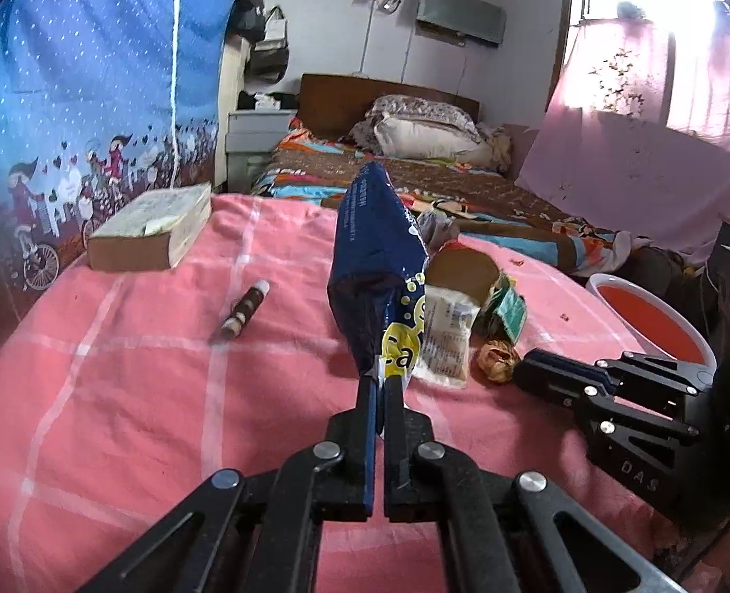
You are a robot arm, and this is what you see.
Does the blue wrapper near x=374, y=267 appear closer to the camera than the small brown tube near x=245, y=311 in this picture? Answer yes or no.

Yes.

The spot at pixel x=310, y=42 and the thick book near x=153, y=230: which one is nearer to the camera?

The thick book near x=153, y=230.

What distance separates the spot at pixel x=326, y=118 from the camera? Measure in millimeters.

Roughly 2114 millimeters.

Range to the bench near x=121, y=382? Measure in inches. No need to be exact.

Roughly 5 inches.

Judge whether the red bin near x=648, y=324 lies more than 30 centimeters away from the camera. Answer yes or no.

Yes.

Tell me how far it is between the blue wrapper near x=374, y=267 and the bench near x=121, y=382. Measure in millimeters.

Roughly 148 millimeters.

